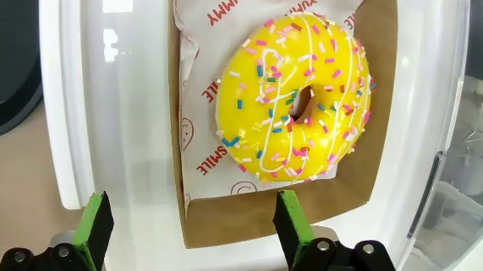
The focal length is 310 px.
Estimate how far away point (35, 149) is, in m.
0.155
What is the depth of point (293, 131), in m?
0.151
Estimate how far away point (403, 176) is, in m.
0.241
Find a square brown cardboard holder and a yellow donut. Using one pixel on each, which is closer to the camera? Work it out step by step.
Square brown cardboard holder: at (239, 218), depth ≈ 17.4 cm
Yellow donut: at (293, 53), depth ≈ 13.3 cm
Depths: 13.3 < 17.4
Answer: yellow donut
